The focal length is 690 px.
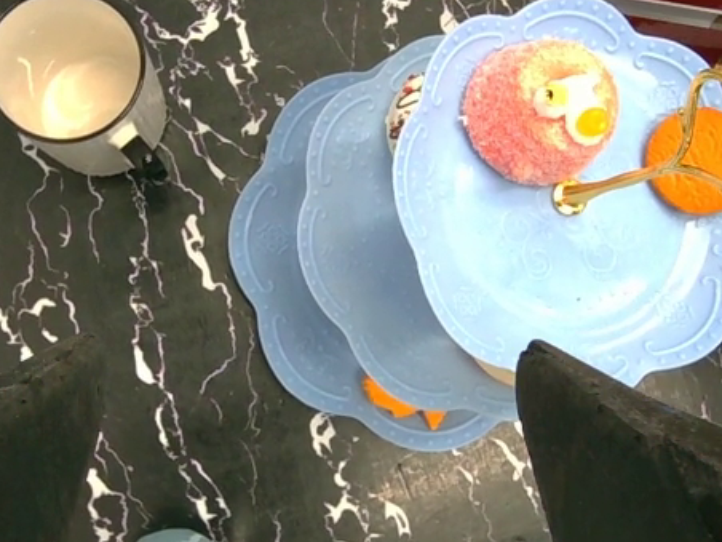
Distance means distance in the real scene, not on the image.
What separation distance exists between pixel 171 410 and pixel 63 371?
34.2 centimetres

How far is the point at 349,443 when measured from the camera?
1.512ft

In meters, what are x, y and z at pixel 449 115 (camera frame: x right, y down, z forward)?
(0.033, -0.059, 0.264)

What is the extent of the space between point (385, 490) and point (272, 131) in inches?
9.73

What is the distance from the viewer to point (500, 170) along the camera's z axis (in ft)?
0.866

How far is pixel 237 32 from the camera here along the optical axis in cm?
47.5

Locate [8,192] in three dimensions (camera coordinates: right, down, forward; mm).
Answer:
(-235, -52, 446)

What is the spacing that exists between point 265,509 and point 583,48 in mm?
339

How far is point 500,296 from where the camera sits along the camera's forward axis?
0.263m

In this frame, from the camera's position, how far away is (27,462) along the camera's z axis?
0.107 m

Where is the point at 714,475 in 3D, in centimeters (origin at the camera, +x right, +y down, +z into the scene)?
(3.9, 2.3, 7.8)

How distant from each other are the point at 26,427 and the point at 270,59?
408 mm

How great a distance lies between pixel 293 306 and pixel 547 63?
0.820 feet

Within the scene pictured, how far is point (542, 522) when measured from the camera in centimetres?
47.2

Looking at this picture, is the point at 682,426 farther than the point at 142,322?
No

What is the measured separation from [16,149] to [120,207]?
0.263 feet

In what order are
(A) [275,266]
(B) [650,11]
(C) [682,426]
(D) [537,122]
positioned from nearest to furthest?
(C) [682,426] < (D) [537,122] < (A) [275,266] < (B) [650,11]

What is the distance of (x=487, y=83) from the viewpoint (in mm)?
256

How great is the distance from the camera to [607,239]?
281 mm

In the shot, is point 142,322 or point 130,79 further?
point 142,322

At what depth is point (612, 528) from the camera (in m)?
0.103

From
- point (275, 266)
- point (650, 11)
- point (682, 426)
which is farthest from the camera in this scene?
point (650, 11)
